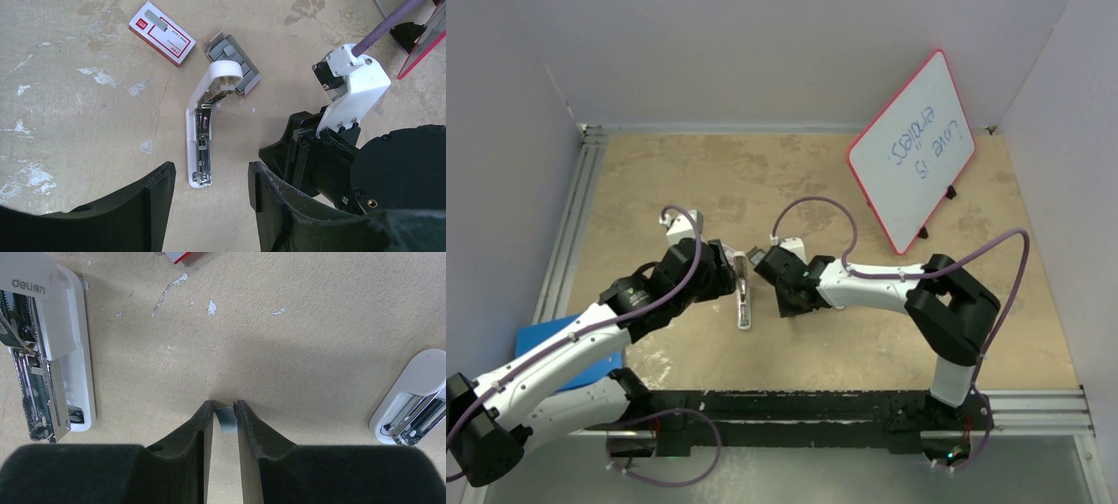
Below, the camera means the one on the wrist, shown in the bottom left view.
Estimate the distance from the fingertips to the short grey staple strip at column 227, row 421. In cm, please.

1.2 centimeters

